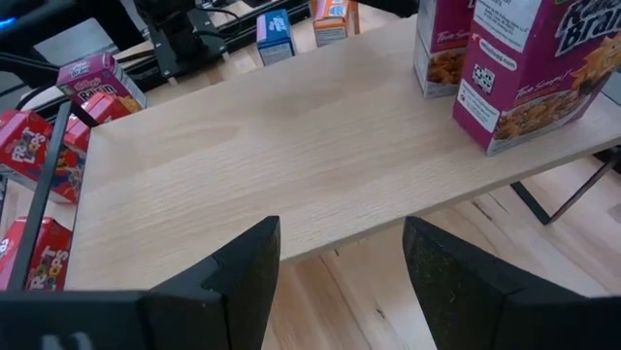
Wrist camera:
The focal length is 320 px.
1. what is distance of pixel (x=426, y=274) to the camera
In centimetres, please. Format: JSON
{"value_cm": 8.8}
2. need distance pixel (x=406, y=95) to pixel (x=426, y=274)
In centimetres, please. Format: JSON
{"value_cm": 19.6}
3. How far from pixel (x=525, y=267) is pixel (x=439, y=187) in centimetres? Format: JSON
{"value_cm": 18.1}
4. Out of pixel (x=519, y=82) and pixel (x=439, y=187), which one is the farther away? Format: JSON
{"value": "pixel (x=439, y=187)"}
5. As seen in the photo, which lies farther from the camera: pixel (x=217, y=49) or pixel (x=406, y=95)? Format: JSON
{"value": "pixel (x=217, y=49)"}
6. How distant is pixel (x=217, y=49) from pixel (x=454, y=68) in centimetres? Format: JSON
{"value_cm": 47.5}
